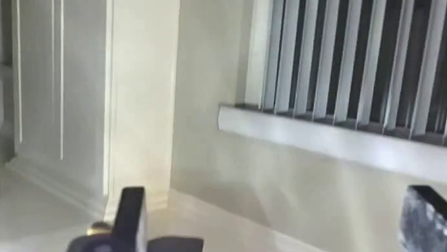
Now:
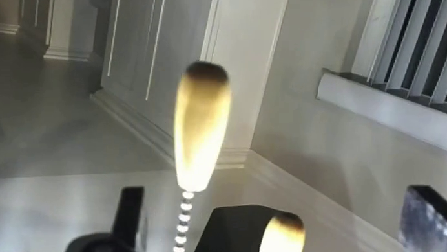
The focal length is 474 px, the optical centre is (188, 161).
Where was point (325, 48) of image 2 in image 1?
[218, 85]
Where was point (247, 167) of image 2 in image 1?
[170, 204]
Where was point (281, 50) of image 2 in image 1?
[180, 93]
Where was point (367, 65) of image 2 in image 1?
[257, 94]
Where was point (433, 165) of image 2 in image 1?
[327, 172]
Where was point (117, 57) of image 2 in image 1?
[27, 123]
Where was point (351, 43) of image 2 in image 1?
[238, 77]
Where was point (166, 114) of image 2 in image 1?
[83, 170]
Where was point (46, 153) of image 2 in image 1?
out of view
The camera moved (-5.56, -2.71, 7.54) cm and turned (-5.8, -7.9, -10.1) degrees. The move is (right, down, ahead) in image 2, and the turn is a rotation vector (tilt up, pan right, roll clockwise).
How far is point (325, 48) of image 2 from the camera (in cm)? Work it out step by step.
Match in image 1: (218, 85)
Lens distortion: small
With the camera's turn undone = (218, 85) rotated by (5.8, 7.9, 10.1) degrees = (304, 46)
Disparity in x = 304 - 325 = -21 px
Pixels from centre = 304 - 188 = 116 px
Depth = (focal length · move right - pixels from centre · move ahead) / disparity = (474 · (-5.56) - 116 · 7.54) / (-21) = (-2635.44 - 874.64) / (-21) = -3510.08 / (-21) = 167.1 cm
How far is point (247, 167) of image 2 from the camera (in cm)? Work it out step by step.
Match in image 1: (170, 204)
Lens distortion: small
With the camera's turn undone = (170, 204) rotated by (5.8, 7.9, 10.1) degrees = (232, 158)
Disparity in x = 232 - 247 = -15 px
Pixels from centre = 232 - 188 = 44 px
Depth = (focal length · move right - pixels from centre · move ahead) / disparity = (474 · (-5.56) - 44 · 7.54) / (-15) = (-2635.44 - 331.76) / (-15) = -2967.2 / (-15) = 197.8 cm
